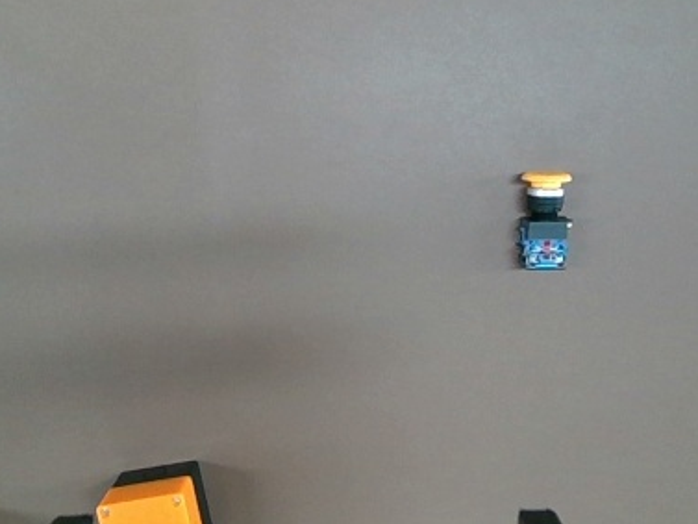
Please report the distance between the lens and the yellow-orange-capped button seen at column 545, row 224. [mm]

It's 566 mm away.

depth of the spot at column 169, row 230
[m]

I'd estimate 0.595 m.

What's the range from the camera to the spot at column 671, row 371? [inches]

Its depth is about 24.1 in.

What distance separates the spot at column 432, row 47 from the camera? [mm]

I'd say 570 mm.

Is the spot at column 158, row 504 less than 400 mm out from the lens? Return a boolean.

False

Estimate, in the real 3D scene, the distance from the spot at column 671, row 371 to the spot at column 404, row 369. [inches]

About 9.1 in, straight-line.

